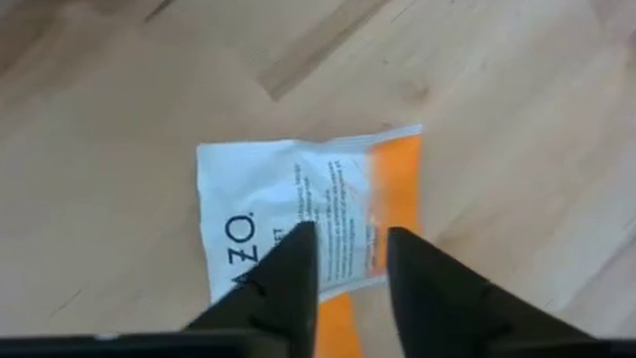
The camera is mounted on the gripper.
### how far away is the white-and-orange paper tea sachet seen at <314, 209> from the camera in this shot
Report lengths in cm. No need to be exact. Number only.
16

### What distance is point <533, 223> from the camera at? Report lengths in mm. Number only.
208

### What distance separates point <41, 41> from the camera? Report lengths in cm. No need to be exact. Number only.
12

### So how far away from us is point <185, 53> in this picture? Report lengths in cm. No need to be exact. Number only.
13

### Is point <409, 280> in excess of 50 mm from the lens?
yes

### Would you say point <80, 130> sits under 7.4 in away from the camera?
yes

